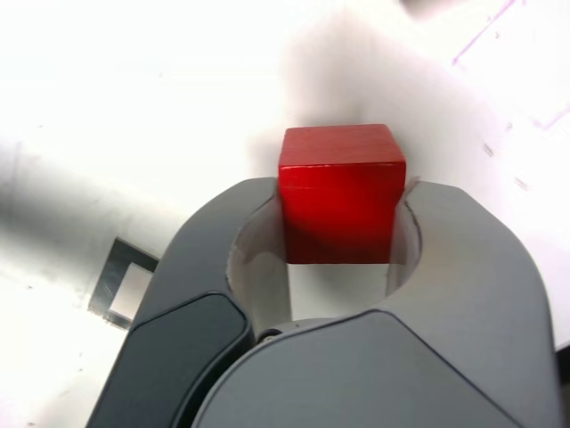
Find out if the surface at (117,336) is farther than 800mm from the camera
Return a boolean.

false

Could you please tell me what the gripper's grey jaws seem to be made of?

Probably plastic

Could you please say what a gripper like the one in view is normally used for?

Grasping and holding objects

What's the as-the-crow-flies distance from the surface at (419,124) to the surface at (545,13) in mm? No need to be exact.

approx. 68mm

Which of the two, the surface at (419,124) or the red cube near (338,191), is further from the camera?

the surface at (419,124)

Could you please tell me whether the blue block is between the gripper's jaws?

The block there is red, not blue.

Estimate the distance that separates the surface at (208,23) and the red cube near (338,191). (Unit: mm) No need to be exact.

approx. 124mm

